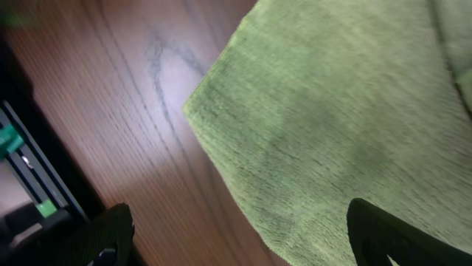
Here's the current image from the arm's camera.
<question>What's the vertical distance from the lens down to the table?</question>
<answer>about 8in</answer>
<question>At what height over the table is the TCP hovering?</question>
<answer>about 5in</answer>
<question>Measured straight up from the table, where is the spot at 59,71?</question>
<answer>about 0in</answer>
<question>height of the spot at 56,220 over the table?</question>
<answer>about 1in</answer>
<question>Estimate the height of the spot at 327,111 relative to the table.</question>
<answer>about 0in</answer>
